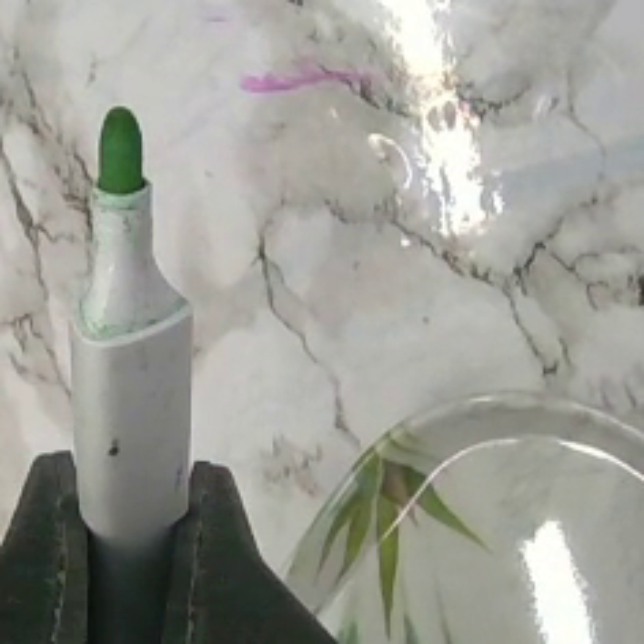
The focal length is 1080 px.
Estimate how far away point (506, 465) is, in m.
0.226
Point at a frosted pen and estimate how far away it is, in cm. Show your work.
Pixel: (135, 320)
Endpoints: (80, 495), (186, 495)
Span in the image = 186 − 80 = 106 px
Physical span ≈ 1.2 cm
Distance from the camera = focal length × physical span / span in the image = 1080 × 1.2 / 106 = 12.2 cm
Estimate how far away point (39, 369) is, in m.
0.296
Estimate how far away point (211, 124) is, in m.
0.259
